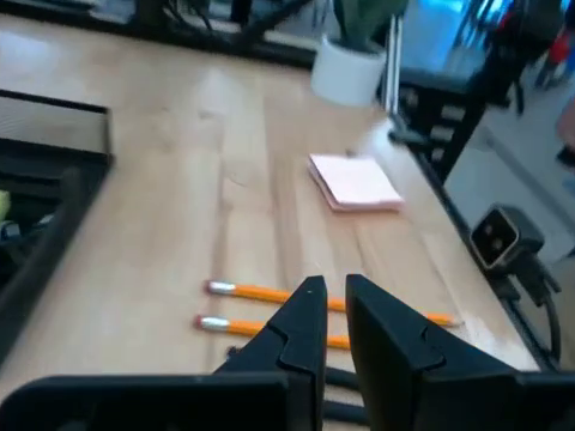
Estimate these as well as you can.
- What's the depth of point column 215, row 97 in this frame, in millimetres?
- That's 509 millimetres.
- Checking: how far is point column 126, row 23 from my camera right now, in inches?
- I'd estimate 23.4 inches.
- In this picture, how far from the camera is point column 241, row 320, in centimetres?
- The camera is 25.8 centimetres from point column 241, row 320.
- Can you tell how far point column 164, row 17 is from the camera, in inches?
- I'd estimate 24.3 inches.
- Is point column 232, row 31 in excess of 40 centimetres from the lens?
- Yes
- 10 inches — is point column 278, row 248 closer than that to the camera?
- No
